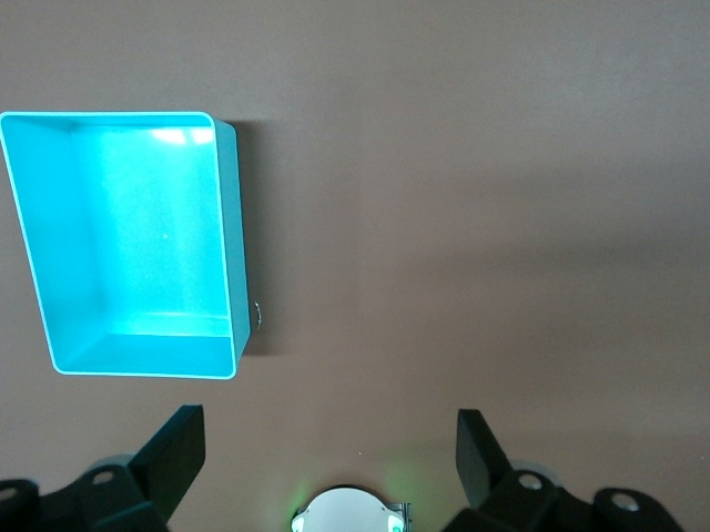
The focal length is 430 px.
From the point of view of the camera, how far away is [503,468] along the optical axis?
115 millimetres

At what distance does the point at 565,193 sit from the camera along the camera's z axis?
22.25 inches

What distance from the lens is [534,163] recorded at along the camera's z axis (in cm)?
55.6

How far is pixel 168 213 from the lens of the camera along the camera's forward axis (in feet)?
1.935

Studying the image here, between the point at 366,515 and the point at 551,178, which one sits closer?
the point at 551,178

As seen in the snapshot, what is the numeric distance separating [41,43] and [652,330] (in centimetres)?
90.6

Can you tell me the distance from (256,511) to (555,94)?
786 millimetres

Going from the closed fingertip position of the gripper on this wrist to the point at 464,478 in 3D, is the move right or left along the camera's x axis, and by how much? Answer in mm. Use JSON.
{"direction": "right", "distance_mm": 45}

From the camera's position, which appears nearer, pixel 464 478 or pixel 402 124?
pixel 464 478

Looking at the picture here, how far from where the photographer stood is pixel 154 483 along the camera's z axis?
0.115 metres

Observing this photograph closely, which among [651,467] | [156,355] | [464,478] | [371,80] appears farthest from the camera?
[651,467]

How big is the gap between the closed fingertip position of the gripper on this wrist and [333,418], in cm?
53.9

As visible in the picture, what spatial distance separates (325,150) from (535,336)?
15.66 inches

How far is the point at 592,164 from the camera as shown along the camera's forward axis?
0.553 meters

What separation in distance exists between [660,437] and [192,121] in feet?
2.670

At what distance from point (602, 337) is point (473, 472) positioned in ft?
1.931

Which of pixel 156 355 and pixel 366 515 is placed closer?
pixel 156 355

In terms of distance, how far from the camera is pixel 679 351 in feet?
2.044

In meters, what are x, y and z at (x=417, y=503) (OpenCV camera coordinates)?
(0.099, 0.391, 0.716)

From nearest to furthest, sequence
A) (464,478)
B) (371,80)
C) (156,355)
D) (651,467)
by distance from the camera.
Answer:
(464,478) → (371,80) → (156,355) → (651,467)

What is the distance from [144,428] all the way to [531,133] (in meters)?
0.728

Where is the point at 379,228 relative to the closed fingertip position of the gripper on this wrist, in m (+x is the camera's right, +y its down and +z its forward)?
(0.040, -0.119, 0.423)

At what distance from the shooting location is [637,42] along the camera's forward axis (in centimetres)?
51.3

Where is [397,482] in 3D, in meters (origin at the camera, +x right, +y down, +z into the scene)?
(0.065, 0.350, 0.705)

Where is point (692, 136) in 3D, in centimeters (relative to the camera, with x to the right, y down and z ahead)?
(42.4, -17.0, 54.0)

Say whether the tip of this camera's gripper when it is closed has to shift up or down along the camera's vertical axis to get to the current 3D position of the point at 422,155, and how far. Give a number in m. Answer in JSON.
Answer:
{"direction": "up", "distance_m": 0.212}

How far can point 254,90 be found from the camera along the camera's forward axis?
543mm
